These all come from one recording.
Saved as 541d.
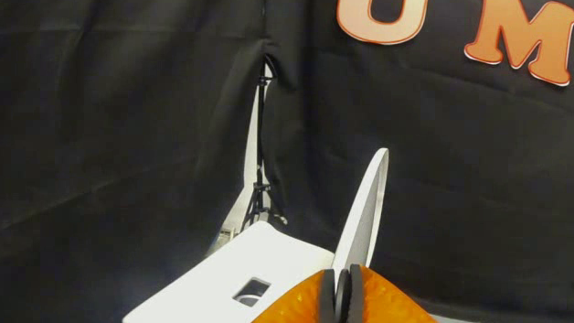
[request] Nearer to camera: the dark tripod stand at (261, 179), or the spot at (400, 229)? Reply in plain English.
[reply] From the camera's viewpoint, the closer of the dark tripod stand at (261, 179) and the spot at (400, 229) is the spot at (400, 229).
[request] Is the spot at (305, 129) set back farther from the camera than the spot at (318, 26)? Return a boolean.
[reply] true
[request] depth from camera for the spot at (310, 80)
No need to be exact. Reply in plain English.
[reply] The estimated depth of the spot at (310, 80) from the camera is 1141 mm.
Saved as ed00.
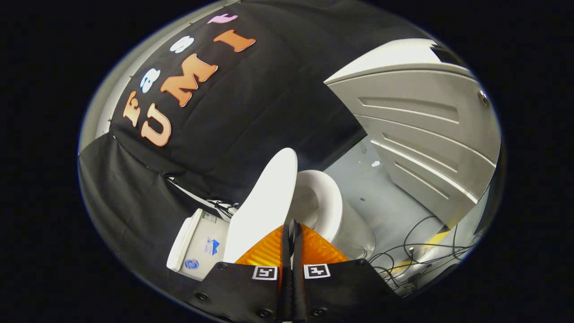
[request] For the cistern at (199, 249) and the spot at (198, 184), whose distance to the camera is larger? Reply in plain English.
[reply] Between the cistern at (199, 249) and the spot at (198, 184), the object deeper in the scene is the spot at (198, 184).
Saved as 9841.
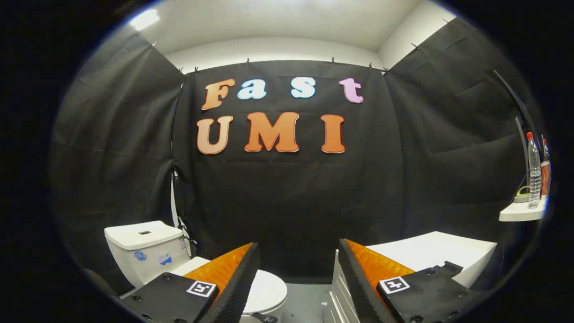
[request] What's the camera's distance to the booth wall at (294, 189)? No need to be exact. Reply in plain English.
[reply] The depth of the booth wall at (294, 189) is 1156 mm.
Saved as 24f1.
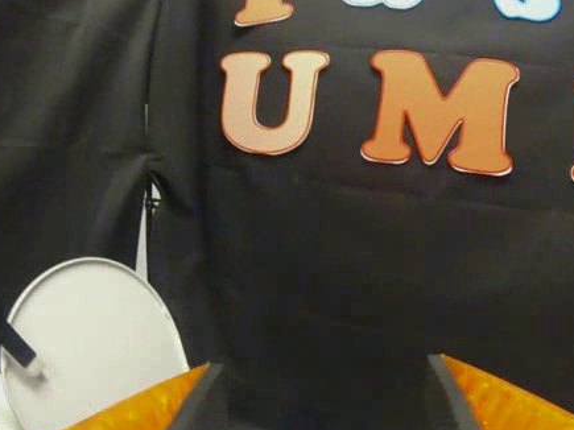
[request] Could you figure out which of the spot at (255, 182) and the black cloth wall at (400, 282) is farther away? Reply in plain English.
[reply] Looking at the spot at (255, 182) and the black cloth wall at (400, 282), the one further back is the spot at (255, 182).
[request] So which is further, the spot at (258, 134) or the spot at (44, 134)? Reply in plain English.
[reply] Comparing how far the spot at (258, 134) and the spot at (44, 134) are from the camera, the farther is the spot at (258, 134).
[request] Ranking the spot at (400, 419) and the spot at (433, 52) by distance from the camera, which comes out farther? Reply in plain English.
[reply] Given the spot at (400, 419) and the spot at (433, 52), the farther one from the lens is the spot at (400, 419).
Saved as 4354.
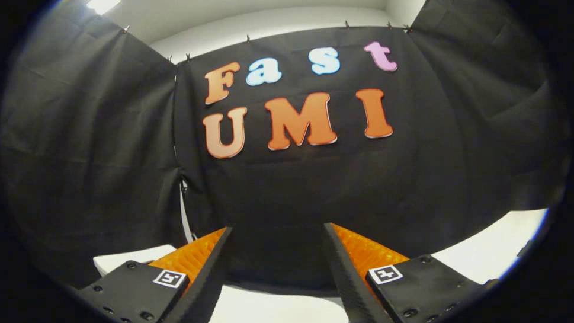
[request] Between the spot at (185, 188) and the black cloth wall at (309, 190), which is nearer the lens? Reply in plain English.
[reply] Depth-wise, of the black cloth wall at (309, 190) and the spot at (185, 188), the nearer is the black cloth wall at (309, 190).
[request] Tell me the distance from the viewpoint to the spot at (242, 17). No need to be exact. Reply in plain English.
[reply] The distance between the lens and the spot at (242, 17) is 1345 mm.
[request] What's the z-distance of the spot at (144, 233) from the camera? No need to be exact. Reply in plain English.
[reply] From where the picture was taken, the spot at (144, 233) is about 900 mm away.
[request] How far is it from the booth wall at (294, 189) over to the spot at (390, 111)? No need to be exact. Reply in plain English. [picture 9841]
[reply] The booth wall at (294, 189) and the spot at (390, 111) are 1012 mm apart.
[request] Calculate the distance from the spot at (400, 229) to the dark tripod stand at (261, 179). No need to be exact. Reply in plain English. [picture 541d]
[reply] The actual distance between the spot at (400, 229) and the dark tripod stand at (261, 179) is close to 703 mm.
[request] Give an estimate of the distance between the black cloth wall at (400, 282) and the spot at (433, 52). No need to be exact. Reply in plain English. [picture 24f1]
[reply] From the black cloth wall at (400, 282) to the spot at (433, 52) it is 692 mm.
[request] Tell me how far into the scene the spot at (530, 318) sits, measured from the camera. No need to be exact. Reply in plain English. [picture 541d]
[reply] The spot at (530, 318) has a depth from the camera of 837 mm.
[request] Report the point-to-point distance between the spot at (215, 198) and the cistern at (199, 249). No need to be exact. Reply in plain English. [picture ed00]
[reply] The distance from the spot at (215, 198) to the cistern at (199, 249) is 942 mm.
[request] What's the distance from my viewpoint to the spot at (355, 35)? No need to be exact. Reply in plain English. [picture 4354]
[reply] The spot at (355, 35) has a depth from the camera of 982 mm.
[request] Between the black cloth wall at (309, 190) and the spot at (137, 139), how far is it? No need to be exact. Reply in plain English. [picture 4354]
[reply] The real-world distance between the spot at (137, 139) and the black cloth wall at (309, 190) is approximately 1127 mm.
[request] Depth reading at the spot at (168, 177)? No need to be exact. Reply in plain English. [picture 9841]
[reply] The distance from the camera to the spot at (168, 177) is 1267 mm.
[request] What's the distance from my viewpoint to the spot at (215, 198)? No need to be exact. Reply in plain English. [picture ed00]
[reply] The spot at (215, 198) appears at a camera distance of 1245 mm.
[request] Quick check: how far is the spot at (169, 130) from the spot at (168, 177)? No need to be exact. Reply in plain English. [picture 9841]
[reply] The spot at (169, 130) and the spot at (168, 177) sit about 489 mm from each other.
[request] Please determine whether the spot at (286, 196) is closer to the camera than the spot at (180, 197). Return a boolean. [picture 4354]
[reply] true
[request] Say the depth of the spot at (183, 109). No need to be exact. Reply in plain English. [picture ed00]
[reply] From where the picture was taken, the spot at (183, 109) is about 740 mm away.
